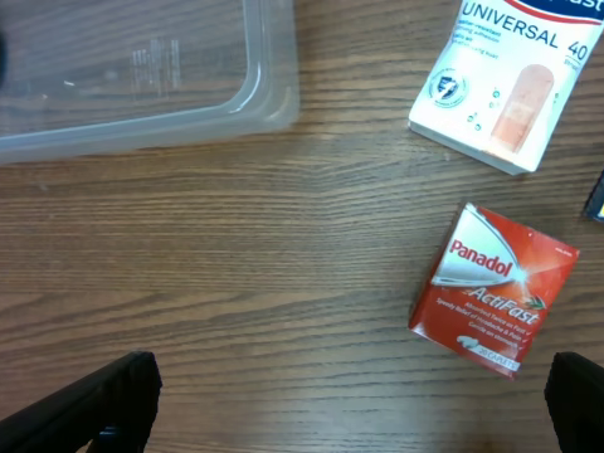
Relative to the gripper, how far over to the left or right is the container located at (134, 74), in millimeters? left by 166
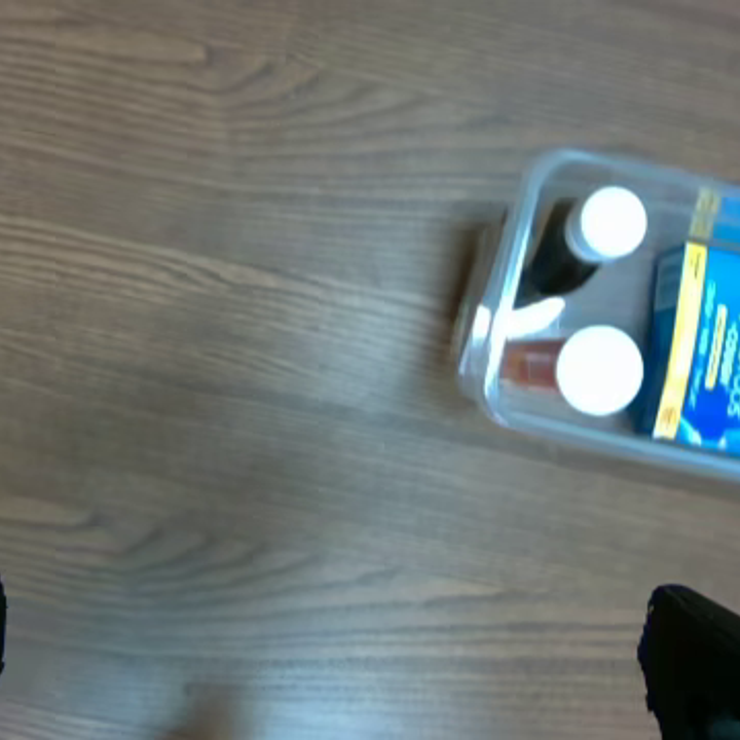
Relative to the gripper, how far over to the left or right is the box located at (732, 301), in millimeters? right by 232
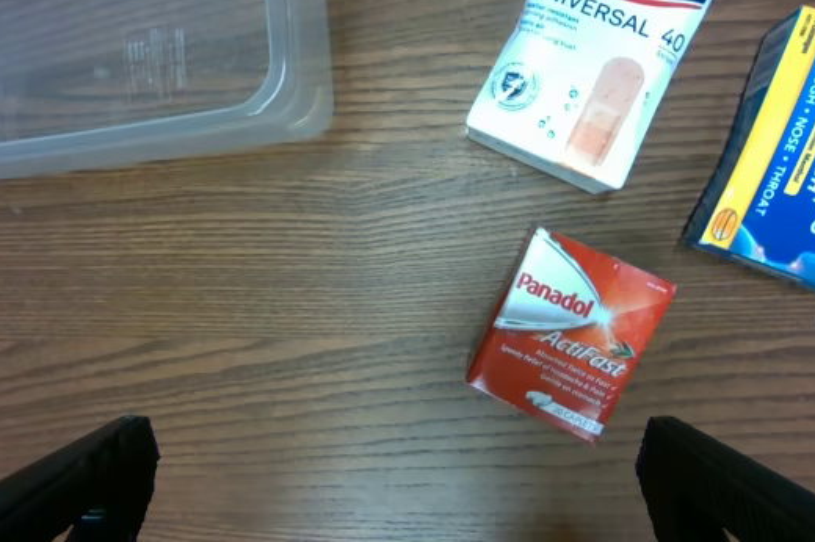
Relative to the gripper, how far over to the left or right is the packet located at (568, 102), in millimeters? right by 79
